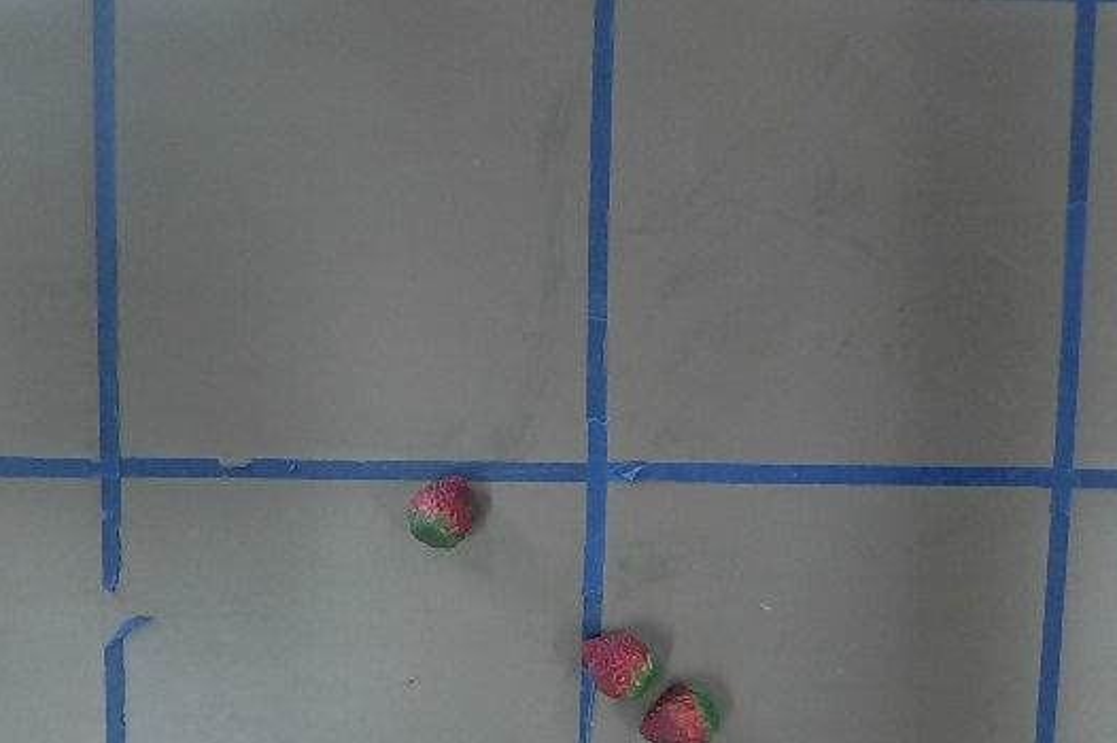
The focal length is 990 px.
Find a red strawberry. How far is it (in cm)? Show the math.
Location: (682, 718)
Edge pixels: (654, 703), (710, 736)
Size in pixels = √((710 − 654)² + (736 − 703)²) = 65 px
Physical size ≈ 3.2 cm
Distance = focal length × physical size ÷ size in pixels = 990 × 3.2 ÷ 65 = 48.7 cm
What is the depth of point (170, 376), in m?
0.49
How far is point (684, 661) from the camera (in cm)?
50.5
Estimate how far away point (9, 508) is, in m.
0.49
